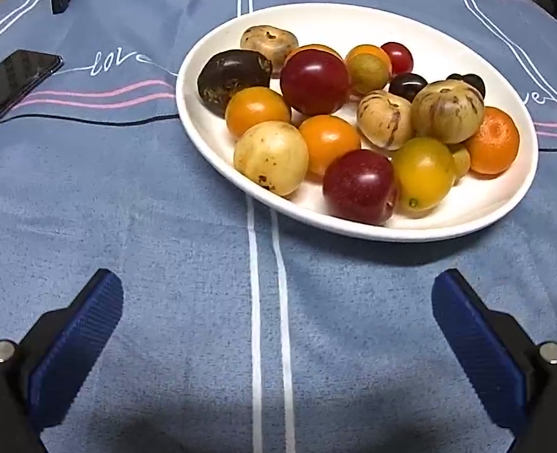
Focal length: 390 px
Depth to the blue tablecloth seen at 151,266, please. 18.7 centimeters
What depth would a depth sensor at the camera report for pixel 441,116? 19.0 centimeters
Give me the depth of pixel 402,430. 14.7 centimeters
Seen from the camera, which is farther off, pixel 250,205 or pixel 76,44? pixel 76,44
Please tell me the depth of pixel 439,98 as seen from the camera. 19.2 centimeters
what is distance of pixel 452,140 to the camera 19.8 centimeters
